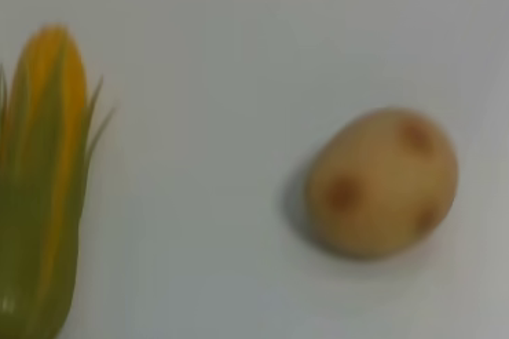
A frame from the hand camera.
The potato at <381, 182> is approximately 7.4 cm in width.
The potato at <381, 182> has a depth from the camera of 37.4 cm.
